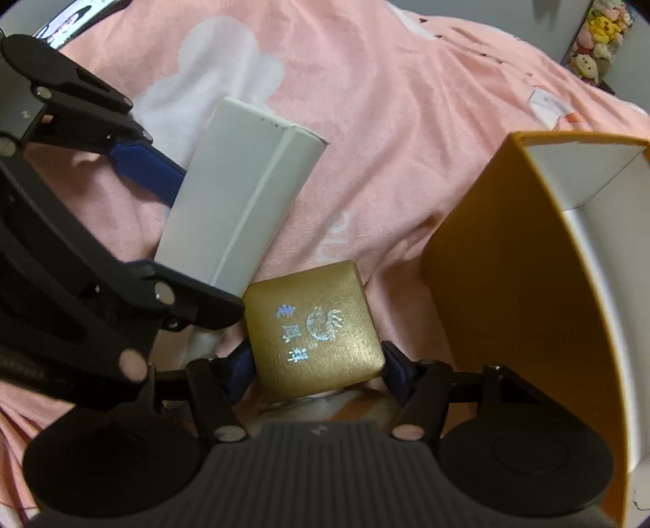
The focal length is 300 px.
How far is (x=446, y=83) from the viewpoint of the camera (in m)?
0.198

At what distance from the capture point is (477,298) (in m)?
0.145

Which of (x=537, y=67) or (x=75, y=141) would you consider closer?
(x=75, y=141)

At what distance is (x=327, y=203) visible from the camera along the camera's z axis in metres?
0.161

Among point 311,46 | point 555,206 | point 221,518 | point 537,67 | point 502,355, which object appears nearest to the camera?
point 221,518

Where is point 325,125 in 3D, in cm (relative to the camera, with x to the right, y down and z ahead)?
(0.3, -8.3, 15.8)

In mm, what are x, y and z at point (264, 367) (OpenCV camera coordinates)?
(-22, 37, 114)

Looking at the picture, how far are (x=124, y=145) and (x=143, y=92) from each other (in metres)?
0.040

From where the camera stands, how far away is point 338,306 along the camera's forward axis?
0.122 m

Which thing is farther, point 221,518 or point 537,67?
point 537,67

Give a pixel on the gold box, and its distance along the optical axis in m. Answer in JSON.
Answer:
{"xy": [313, 329], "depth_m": 0.119}

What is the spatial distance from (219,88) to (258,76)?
26 mm

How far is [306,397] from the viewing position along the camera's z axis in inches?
4.58

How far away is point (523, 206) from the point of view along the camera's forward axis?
3.94 inches

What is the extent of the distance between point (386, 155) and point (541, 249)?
10.8 cm

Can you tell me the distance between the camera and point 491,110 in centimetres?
20.5

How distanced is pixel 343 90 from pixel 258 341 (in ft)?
0.489

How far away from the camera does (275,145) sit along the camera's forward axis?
101 mm
